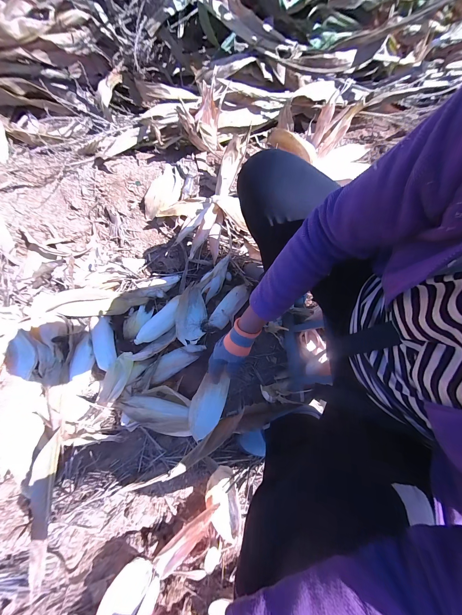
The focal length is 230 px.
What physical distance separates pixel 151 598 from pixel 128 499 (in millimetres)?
187

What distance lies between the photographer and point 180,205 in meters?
0.77

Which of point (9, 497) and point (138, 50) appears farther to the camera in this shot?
point (138, 50)

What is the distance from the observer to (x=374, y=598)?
20.1 cm

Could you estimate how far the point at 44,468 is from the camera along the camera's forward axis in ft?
1.69

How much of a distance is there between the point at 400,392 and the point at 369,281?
0.17 m

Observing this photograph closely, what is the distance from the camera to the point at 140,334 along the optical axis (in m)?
0.70

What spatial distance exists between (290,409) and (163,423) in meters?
0.34

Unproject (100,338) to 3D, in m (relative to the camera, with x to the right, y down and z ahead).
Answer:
(-0.391, 0.093, 0.703)

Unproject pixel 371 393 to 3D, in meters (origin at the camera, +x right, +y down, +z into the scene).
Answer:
(0.207, 0.126, 0.345)

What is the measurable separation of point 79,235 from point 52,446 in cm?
62.2

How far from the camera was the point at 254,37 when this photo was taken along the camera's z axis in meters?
0.76

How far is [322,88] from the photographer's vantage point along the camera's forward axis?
0.78 metres

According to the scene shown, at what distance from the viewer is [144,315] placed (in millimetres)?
733

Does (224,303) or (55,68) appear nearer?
(224,303)

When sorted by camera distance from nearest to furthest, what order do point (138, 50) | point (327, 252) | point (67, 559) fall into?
point (327, 252), point (67, 559), point (138, 50)

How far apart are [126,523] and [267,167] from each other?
2.856ft

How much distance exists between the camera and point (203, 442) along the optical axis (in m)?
0.46

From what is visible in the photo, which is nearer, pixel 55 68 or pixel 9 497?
pixel 9 497

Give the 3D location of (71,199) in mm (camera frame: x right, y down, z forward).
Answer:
(-509, -345, 751)

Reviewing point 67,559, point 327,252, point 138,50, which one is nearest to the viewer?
point 327,252

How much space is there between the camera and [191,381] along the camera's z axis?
70.0cm

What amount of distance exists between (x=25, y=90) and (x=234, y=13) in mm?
773
